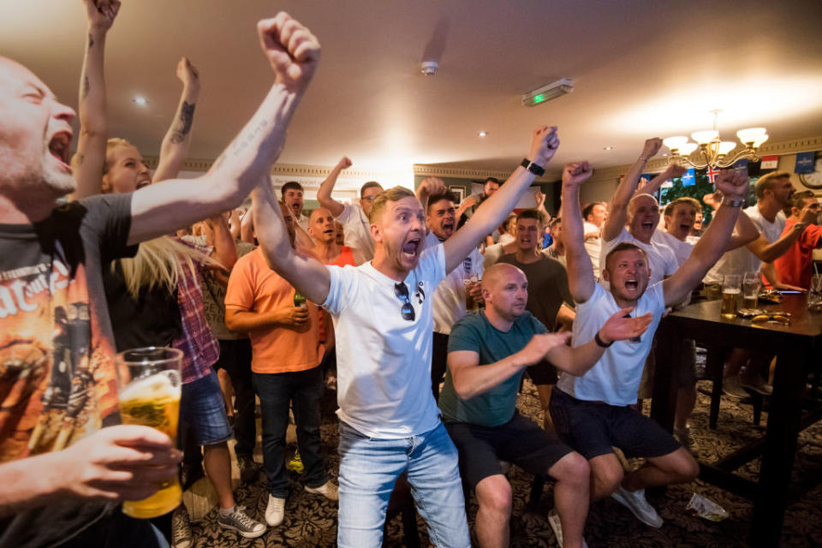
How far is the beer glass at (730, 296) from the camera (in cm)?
218.9
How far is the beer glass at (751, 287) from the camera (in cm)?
239.3
